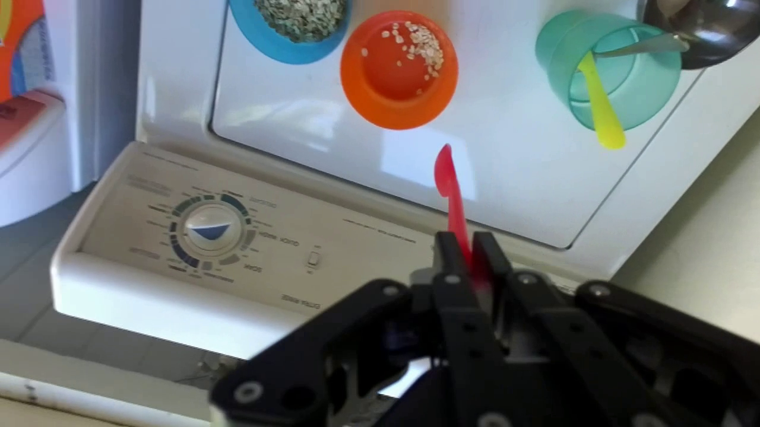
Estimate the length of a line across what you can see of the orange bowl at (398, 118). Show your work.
True size ≈ 12.0 cm
Edge pixels: (340, 70), (458, 70)
Size in the image = 458 - 340 = 118 px
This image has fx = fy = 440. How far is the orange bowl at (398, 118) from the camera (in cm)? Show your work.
Depth = focal length · true size / size in the image = 440 · 12.0 / 118 = 44.7 cm
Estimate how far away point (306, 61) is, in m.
0.441
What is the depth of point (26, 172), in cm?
50.1
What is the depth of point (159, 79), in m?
0.506
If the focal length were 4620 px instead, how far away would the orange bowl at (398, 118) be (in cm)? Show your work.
Depth = focal length · true size / size in the image = 4620 · 12.0 / 118 = 469.8 cm
